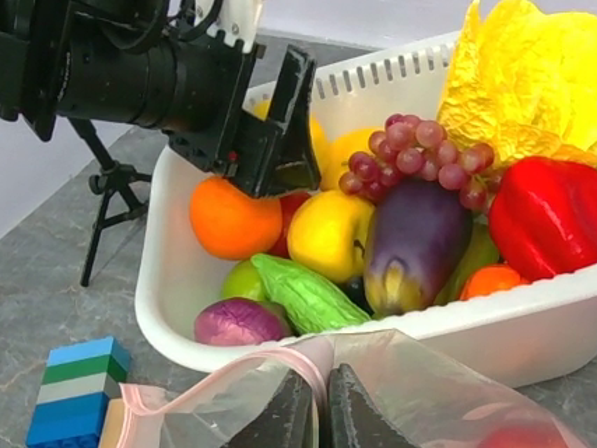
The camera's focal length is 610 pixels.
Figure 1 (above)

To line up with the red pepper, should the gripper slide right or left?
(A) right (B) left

(A)

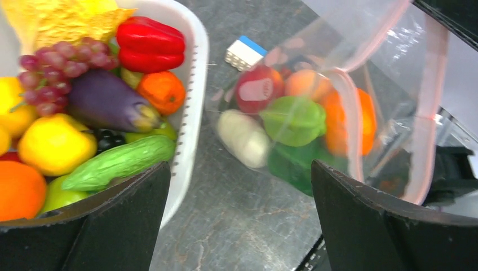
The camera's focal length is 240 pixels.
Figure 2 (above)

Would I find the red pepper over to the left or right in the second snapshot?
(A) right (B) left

(B)

